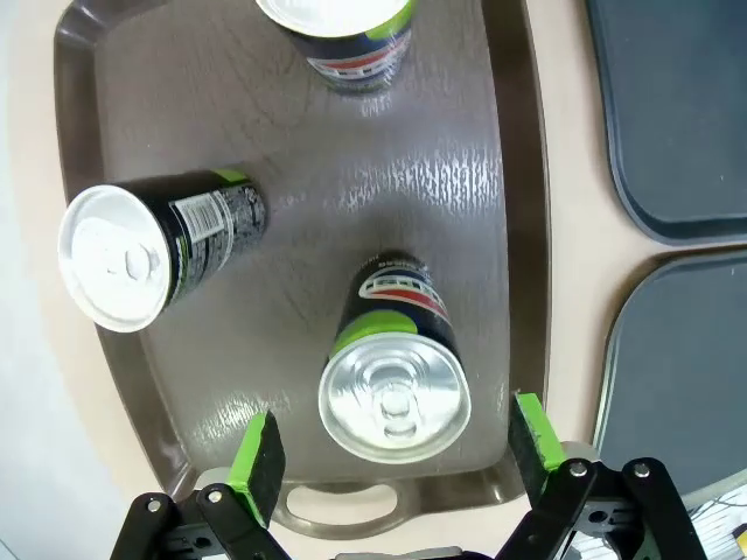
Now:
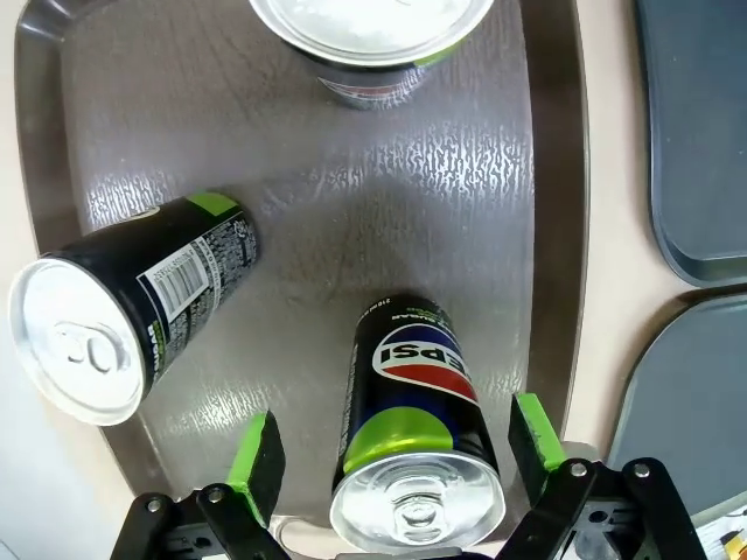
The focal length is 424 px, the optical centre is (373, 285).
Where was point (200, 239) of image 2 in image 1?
[217, 193]
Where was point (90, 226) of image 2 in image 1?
hidden
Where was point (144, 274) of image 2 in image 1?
[174, 203]
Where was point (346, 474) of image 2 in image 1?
[331, 358]
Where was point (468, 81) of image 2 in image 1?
[439, 69]
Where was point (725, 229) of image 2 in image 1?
[690, 192]
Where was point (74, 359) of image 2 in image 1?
[111, 271]
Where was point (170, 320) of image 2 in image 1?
[193, 241]
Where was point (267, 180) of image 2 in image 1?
[273, 158]
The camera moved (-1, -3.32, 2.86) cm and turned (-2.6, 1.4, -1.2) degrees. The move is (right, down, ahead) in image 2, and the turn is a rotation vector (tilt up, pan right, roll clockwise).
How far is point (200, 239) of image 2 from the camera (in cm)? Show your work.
In image 1: (217, 193)
Lens distortion: too large to triangulate
Depth by eye ≈ 14.4 cm
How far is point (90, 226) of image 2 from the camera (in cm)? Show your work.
In image 1: hidden, so can't triangulate
Depth by eye ≈ 20.1 cm
